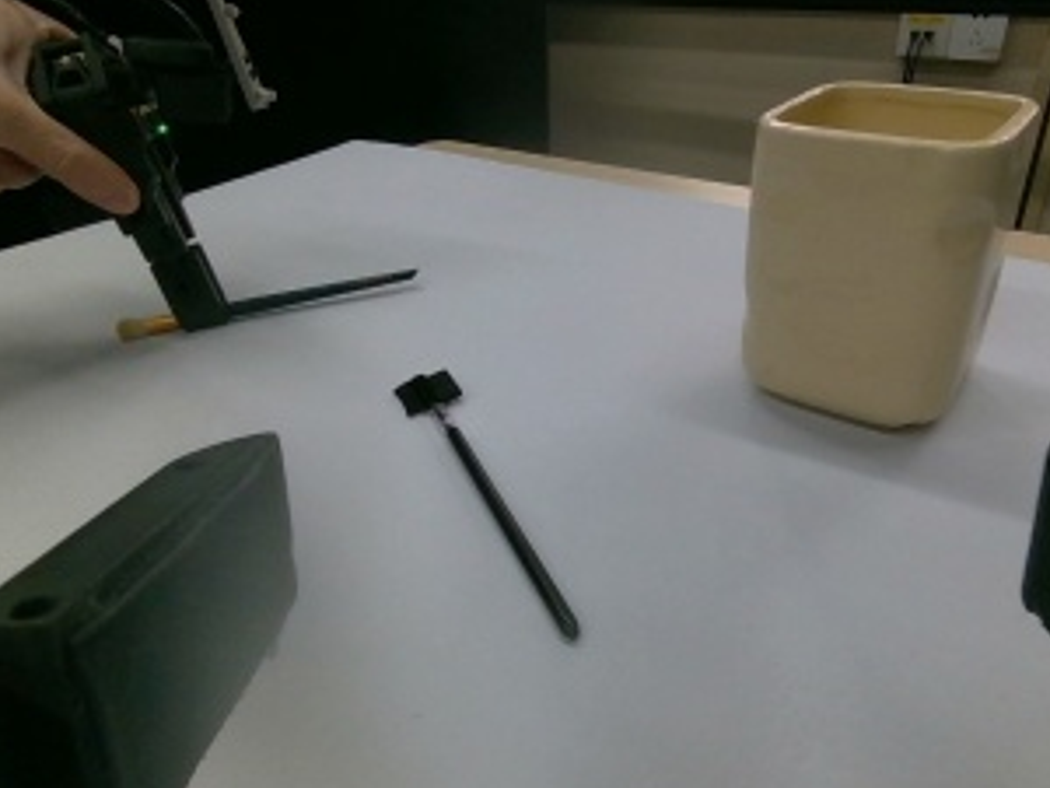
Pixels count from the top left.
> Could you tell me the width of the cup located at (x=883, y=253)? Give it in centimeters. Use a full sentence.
Measured across, the cup located at (x=883, y=253) comes to 8.6 cm.
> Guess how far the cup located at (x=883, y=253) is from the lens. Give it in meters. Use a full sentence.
The cup located at (x=883, y=253) is at a depth of 0.252 m.
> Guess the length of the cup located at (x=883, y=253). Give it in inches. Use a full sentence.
The maximum extent of the cup located at (x=883, y=253) is roughly 5.3 in.
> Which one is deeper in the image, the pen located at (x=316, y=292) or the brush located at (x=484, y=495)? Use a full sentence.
Of the brush located at (x=484, y=495) and the pen located at (x=316, y=292), the one sitting further away is the pen.
